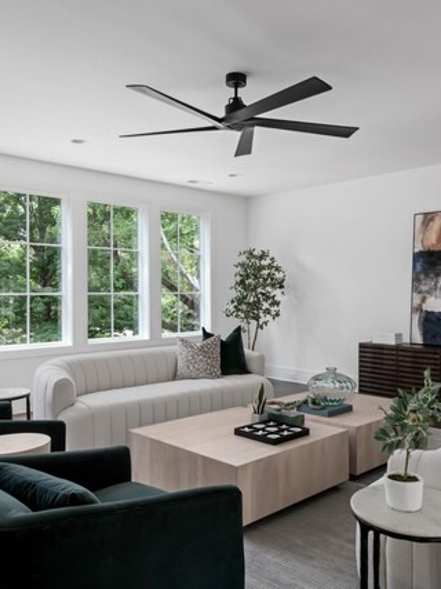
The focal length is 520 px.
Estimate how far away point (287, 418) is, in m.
3.500
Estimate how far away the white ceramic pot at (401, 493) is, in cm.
175.5
